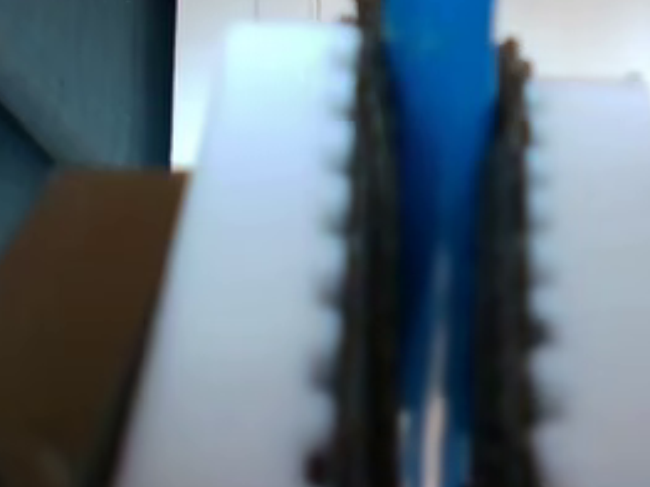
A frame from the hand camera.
Quick one: depth of the point at (124,35)? Estimated at 1.71 metres.
Quick one: depth of the point at (3,354)? Estimated at 0.08 metres.
Quick one: depth of the point at (171,55)? Estimated at 1.94 metres.
Quick one: depth of the point at (638,63)? Estimated at 1.79 metres.
Quick one: depth of the point at (38,107)? Estimated at 1.44 metres.
Quick one: depth of the point at (154,149)? Estimated at 1.85 metres.
Kindly provide the distance between the point at (154,149) and the point at (124,35). They're about 0.19 metres apart.
how far away is the point at (38,107) from the point at (638,63) Around 0.74 metres.
